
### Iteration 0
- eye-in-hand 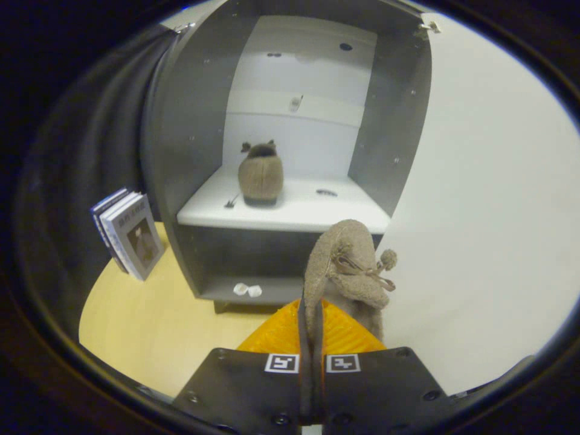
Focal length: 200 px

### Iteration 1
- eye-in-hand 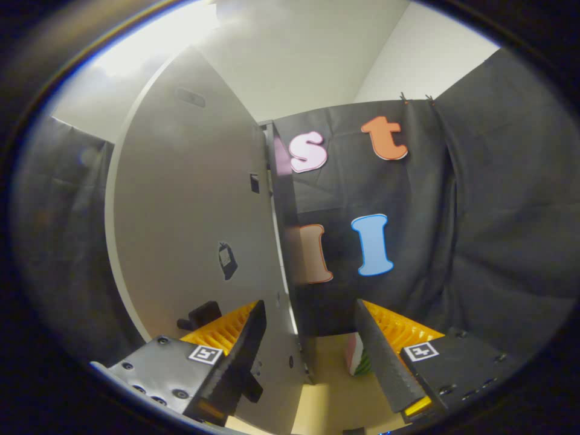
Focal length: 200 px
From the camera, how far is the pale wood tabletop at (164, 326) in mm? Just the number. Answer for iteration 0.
328
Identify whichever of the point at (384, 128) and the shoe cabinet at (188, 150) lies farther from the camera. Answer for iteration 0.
point at (384, 128)
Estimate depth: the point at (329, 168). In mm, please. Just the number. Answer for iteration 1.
868
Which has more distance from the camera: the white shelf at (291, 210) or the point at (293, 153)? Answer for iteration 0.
point at (293, 153)
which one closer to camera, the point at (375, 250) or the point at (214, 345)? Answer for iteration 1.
point at (214, 345)
